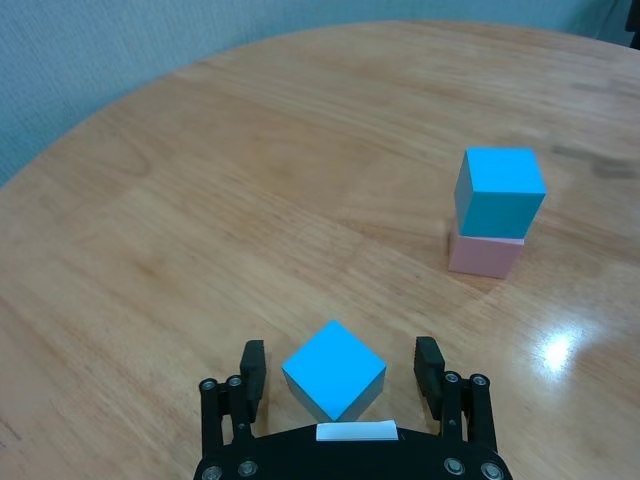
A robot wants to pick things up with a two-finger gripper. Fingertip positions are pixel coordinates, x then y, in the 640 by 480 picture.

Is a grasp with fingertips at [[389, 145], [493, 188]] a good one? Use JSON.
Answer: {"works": false, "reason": "finger_hits_object"}

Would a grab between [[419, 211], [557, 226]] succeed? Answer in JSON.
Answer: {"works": true}

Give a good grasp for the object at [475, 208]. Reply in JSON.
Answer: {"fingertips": [[430, 212], [544, 221]]}

